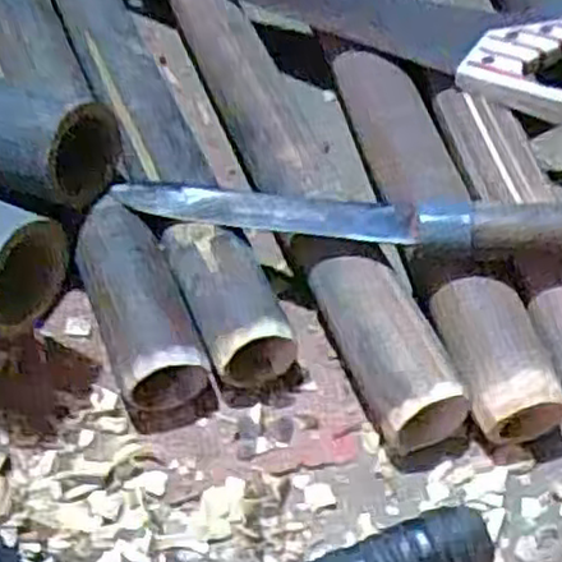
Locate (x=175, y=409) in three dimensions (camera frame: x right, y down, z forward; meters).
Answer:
(-0.069, 0.084, 0.575)

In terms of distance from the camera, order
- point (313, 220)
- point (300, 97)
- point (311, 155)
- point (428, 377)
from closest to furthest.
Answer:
point (428, 377) < point (313, 220) < point (311, 155) < point (300, 97)

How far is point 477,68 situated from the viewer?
2.290 ft

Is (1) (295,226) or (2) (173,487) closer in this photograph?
(2) (173,487)

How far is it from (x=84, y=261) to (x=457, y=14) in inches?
15.73

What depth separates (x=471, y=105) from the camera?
69.8 centimetres

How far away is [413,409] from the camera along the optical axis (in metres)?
0.532

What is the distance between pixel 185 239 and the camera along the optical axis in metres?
0.612

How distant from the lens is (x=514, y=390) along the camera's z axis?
53.5 cm

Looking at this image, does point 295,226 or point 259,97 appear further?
point 259,97

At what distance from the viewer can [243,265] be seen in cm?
59.5

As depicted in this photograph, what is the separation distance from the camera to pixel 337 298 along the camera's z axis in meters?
0.581

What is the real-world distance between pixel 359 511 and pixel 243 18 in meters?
0.474

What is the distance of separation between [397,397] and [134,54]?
15.62 inches

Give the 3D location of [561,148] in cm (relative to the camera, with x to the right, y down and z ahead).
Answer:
(23.6, -11.1, 74.4)

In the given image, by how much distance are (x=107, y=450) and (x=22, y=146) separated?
0.679 feet

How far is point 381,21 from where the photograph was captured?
79.1 cm

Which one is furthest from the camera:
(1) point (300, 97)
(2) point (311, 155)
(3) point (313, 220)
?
(1) point (300, 97)

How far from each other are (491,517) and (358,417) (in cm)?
10.6

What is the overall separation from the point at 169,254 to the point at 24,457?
0.539 ft

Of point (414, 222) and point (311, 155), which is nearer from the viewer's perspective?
point (414, 222)

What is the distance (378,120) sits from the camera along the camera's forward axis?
728 millimetres

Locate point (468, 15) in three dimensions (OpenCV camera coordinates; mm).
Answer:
(163, -229, 774)
